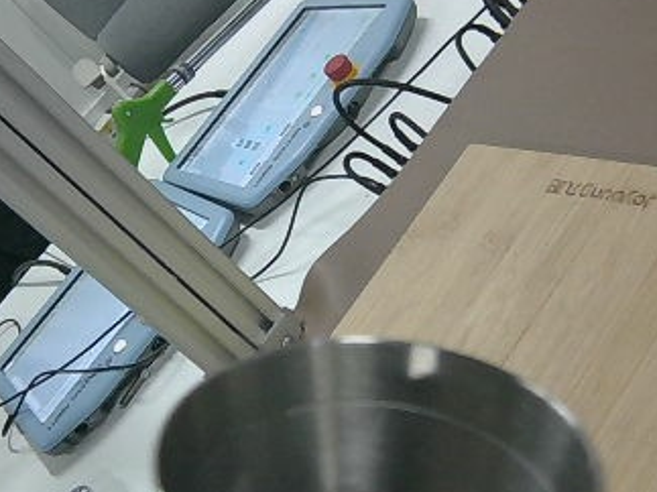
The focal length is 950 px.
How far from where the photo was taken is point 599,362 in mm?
457

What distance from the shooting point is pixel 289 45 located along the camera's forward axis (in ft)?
3.677

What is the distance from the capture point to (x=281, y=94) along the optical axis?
3.471 feet

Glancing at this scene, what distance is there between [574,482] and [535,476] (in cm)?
1.3

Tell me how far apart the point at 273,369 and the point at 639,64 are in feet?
1.489

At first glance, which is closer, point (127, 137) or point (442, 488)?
point (442, 488)

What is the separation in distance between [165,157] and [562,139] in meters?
0.624

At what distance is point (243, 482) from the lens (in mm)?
221

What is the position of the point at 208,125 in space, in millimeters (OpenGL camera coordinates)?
(-142, 143, -1107)

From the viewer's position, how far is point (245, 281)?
23.25 inches

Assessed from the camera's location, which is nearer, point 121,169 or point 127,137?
point 121,169

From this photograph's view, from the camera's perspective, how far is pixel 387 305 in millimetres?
572

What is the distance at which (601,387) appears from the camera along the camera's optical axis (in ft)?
1.468

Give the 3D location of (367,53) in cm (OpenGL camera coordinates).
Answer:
(4.0, 20.0, -98.1)

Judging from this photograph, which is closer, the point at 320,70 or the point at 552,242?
the point at 552,242

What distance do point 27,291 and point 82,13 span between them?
3.768ft

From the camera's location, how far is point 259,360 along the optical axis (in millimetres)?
223

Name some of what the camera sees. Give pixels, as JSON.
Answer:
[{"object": "jigger", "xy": [377, 480]}]
